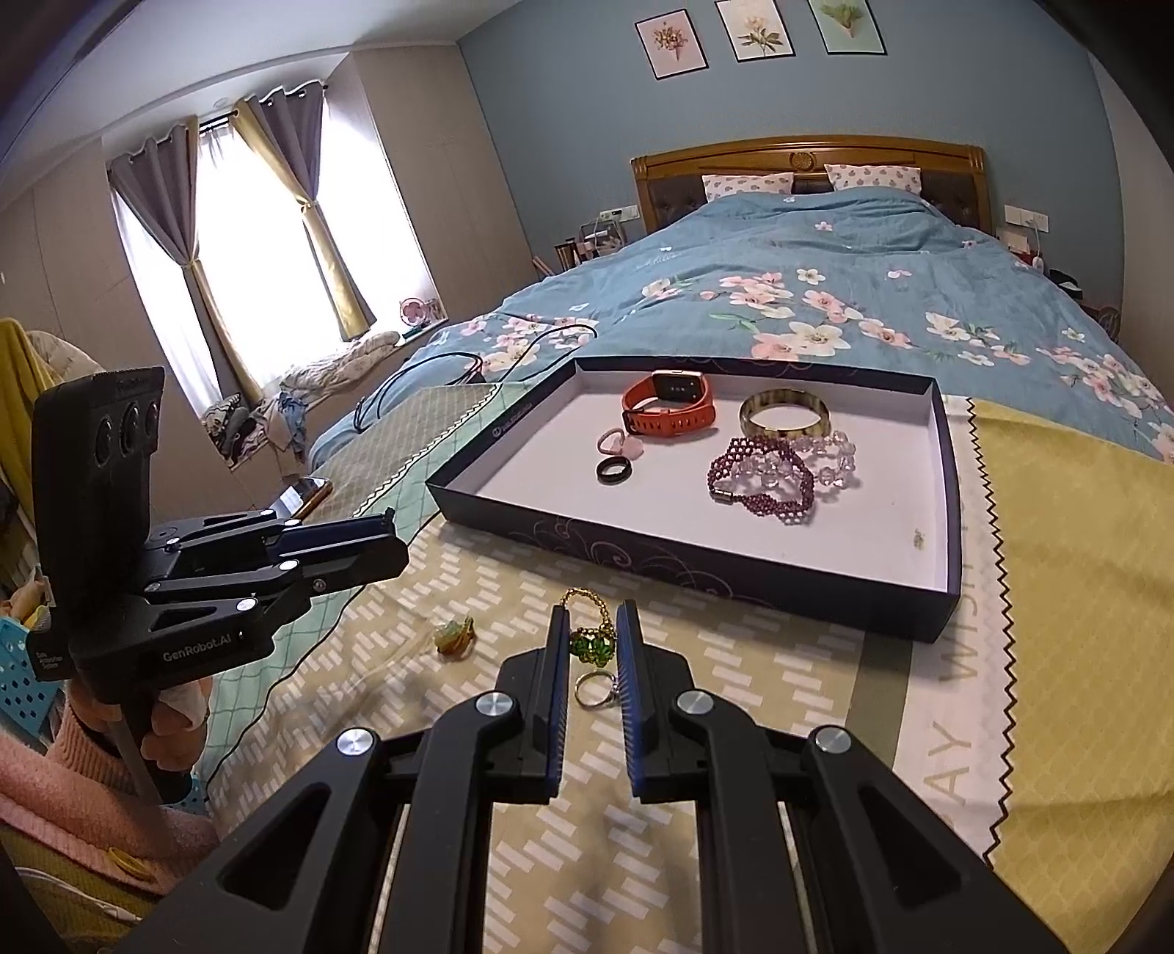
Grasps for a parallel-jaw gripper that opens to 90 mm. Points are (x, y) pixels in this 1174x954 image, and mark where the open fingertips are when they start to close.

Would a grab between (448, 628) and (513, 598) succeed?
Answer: No

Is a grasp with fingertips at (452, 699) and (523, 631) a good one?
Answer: No

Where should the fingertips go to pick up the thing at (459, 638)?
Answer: [[452, 613], [464, 664]]

